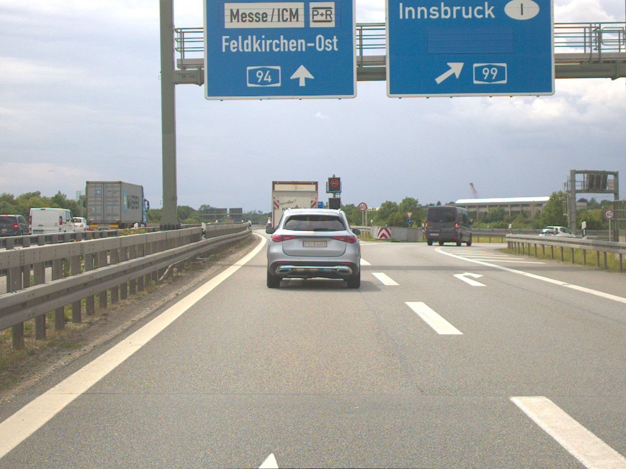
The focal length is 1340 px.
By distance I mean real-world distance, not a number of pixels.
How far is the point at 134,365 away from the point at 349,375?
7.29ft

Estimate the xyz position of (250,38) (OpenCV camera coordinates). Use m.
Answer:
(-1.95, -6.11, 42.00)

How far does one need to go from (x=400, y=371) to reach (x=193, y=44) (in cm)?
3138

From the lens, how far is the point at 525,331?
17.4 meters

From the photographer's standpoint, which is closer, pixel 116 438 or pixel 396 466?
pixel 396 466

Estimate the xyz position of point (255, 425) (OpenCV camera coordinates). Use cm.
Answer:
(-40, 134, 947)

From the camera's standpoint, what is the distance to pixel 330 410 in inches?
402

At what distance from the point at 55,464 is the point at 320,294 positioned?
56.7 feet

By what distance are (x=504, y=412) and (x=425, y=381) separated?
79.4 inches

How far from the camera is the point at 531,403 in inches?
421

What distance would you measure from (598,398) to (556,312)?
31.7 ft

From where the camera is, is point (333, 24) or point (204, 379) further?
point (333, 24)

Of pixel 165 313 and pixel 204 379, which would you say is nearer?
pixel 204 379

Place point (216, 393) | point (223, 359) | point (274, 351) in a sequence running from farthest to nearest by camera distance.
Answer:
1. point (274, 351)
2. point (223, 359)
3. point (216, 393)

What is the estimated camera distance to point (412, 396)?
36.4 ft

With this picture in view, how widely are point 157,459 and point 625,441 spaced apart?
3.10 metres

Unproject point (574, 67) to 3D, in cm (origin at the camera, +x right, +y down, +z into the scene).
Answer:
(831, -530, 4254)

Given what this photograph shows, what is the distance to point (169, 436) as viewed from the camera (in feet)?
29.4

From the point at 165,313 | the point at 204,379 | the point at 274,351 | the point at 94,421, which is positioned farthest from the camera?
the point at 165,313

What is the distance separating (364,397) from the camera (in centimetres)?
1094

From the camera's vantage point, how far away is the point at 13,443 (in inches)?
345

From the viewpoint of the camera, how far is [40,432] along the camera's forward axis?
916 cm

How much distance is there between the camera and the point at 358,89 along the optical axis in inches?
1657
